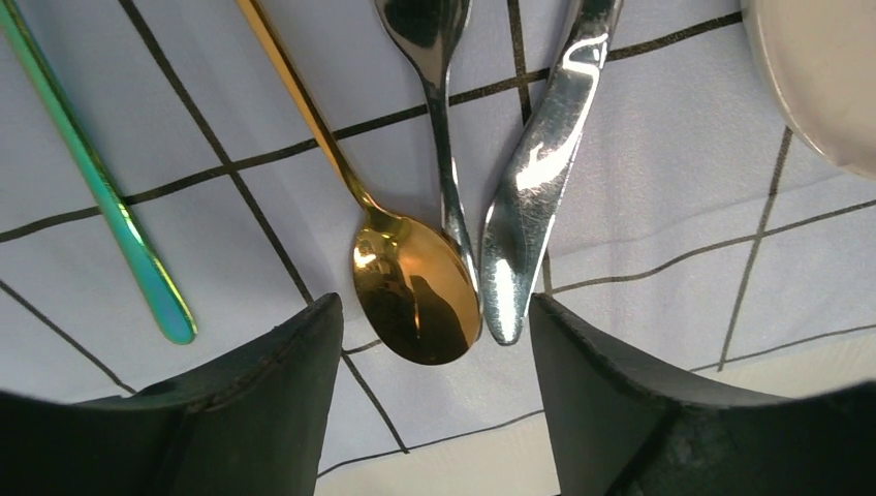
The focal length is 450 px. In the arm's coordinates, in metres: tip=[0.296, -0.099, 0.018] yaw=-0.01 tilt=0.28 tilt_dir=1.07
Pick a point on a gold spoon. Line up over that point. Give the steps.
Gold spoon: at (414, 295)
Where the gripper would land: (435, 302)
Error right in the picture ≈ -0.007 m
Error up in the picture ≈ 0.005 m
Picture right, in the arm's axes = (cos(yaw), sin(yaw)) = (cos(-0.01), sin(-0.01)) = (1.000, -0.010)
Picture up, in the arm's axes = (-sin(yaw), cos(yaw)) = (0.010, 1.000)
Move = error right × picture right + error up × picture up = -0.007 × (1.000, -0.010) + 0.005 × (0.010, 1.000) = (-0.007, 0.005) m
Goal = tip + move = (0.296, -0.099) + (-0.007, 0.005) = (0.289, -0.094) m
Length of the move = √((-0.007)² + 0.005²) = 0.009 m
Lined up to begin with (within 0.02 m)? 0.009 < 0.02, so yes
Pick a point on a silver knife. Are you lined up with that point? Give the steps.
Silver knife: at (532, 176)
Where the gripper would land: (435, 302)
Error right in the picture ≈ 0.030 m
Error up in the picture ≈ 0.041 m
Picture right, in the arm's axes = (cos(yaw), sin(yaw)) = (cos(-0.01), sin(-0.01)) = (1.000, -0.010)
Picture up, in the arm's axes = (-sin(yaw), cos(yaw)) = (0.010, 1.000)
Move = error right × picture right + error up × picture up = 0.030 × (1.000, -0.010) + 0.041 × (0.010, 1.000) = (0.030, 0.041) m
Goal = tip + move = (0.296, -0.099) + (0.030, 0.041) = (0.326, -0.058) m
Length of the move = √(0.030² + 0.041²) = 0.051 m
Lined up (within 0.02 m)? 0.051 ≥ 0.02, so no
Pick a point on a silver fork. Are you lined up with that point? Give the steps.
Silver fork: at (442, 155)
Where the gripper would land: (435, 302)
Error right in the picture ≈ 0.002 m
Error up in the picture ≈ 0.050 m
Picture right, in the arm's axes = (cos(yaw), sin(yaw)) = (cos(-0.01), sin(-0.01)) = (1.000, -0.010)
Picture up, in the arm's axes = (-sin(yaw), cos(yaw)) = (0.010, 1.000)
Move = error right × picture right + error up × picture up = 0.002 × (1.000, -0.010) + 0.050 × (0.010, 1.000) = (0.003, 0.050) m
Goal = tip + move = (0.296, -0.099) + (0.003, 0.050) = (0.299, -0.049) m
Length of the move = √(0.003² + 0.050²) = 0.050 m
Lined up (within 0.02 m)? 0.050 ≥ 0.02, so no
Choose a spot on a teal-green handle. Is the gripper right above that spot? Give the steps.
Teal-green handle: at (103, 197)
Where the gripper would land: (435, 302)
Error right in the picture ≈ -0.089 m
Error up in the picture ≈ 0.044 m
Picture right, in the arm's axes = (cos(yaw), sin(yaw)) = (cos(-0.01), sin(-0.01)) = (1.000, -0.010)
Picture up, in the arm's axes = (-sin(yaw), cos(yaw)) = (0.010, 1.000)
Move = error right × picture right + error up × picture up = -0.089 × (1.000, -0.010) + 0.044 × (0.010, 1.000) = (-0.089, 0.045) m
Goal = tip + move = (0.296, -0.099) + (-0.089, 0.045) = (0.207, -0.054) m
Length of the move = √((-0.089)² + 0.045²) = 0.100 m
Lined up (within 0.02 m)? 0.100 ≥ 0.02, so no
